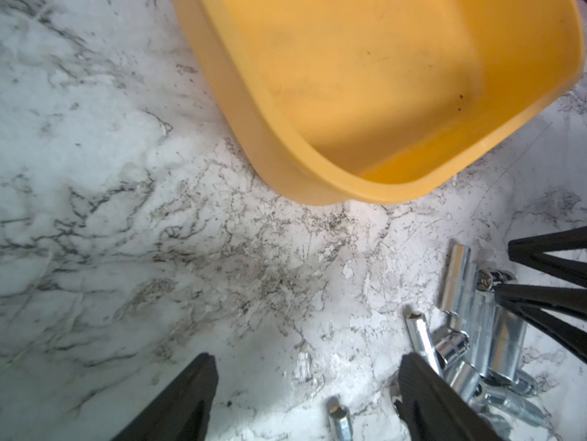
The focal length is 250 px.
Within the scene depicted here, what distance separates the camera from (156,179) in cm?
11.4

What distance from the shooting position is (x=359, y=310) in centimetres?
14.1

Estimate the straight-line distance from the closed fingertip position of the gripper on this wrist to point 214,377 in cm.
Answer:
3.4

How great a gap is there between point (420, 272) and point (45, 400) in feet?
0.627

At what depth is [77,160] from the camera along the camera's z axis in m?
0.105

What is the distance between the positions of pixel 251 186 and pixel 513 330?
200 millimetres

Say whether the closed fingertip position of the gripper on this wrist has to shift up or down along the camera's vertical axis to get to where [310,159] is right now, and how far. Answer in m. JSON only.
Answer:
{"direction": "up", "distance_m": 0.068}

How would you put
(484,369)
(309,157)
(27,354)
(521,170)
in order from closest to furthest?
(309,157) → (27,354) → (484,369) → (521,170)

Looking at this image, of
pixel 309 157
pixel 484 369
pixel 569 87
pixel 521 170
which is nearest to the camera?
pixel 309 157

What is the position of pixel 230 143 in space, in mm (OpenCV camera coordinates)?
(-32, -37, 128)

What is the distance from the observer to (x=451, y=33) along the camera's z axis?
19.9cm

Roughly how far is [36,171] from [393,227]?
0.176m

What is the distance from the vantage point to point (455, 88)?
194 mm

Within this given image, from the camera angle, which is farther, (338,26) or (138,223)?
(338,26)

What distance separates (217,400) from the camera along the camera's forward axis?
0.110m

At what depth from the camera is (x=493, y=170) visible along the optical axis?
204mm

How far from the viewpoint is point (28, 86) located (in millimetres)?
102

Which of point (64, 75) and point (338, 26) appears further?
point (338, 26)

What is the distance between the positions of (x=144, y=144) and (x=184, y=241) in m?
0.044

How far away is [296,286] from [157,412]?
0.076m

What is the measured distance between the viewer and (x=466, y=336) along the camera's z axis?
0.155 m

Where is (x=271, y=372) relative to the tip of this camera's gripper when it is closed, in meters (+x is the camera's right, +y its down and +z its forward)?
(-0.014, 0.017, 0.025)

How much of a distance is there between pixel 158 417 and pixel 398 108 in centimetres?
19.3

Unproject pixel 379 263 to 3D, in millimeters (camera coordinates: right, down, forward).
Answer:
(54, 25, 150)

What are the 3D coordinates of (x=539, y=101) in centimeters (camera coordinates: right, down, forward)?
(12.4, -5.6, 11.9)

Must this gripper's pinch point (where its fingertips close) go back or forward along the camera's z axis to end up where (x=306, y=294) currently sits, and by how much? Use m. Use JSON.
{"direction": "forward", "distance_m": 0.037}

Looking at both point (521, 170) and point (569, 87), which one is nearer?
point (569, 87)
